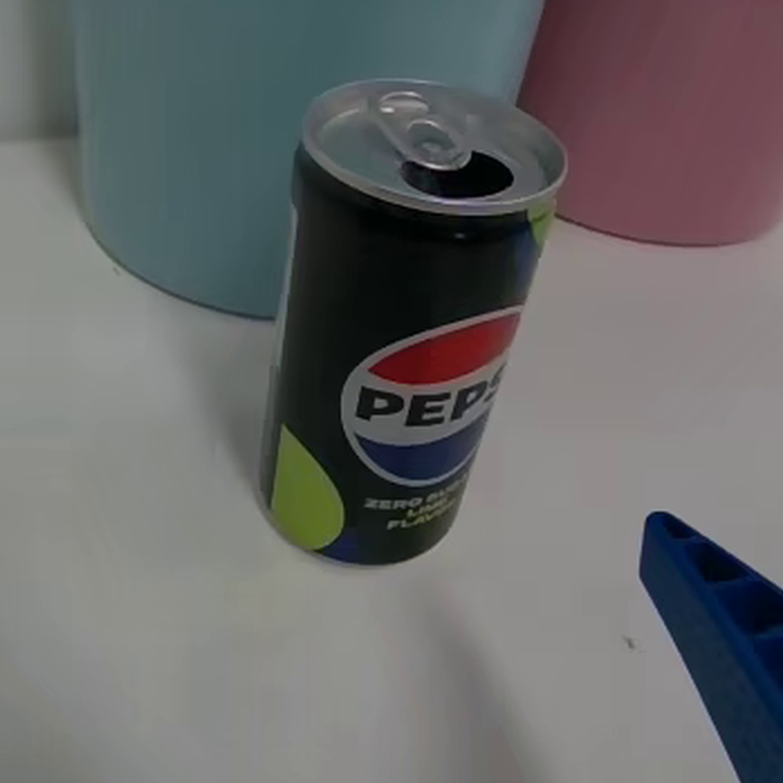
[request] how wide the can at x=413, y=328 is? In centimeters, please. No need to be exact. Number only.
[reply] 5
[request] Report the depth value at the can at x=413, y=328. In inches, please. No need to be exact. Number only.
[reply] 7
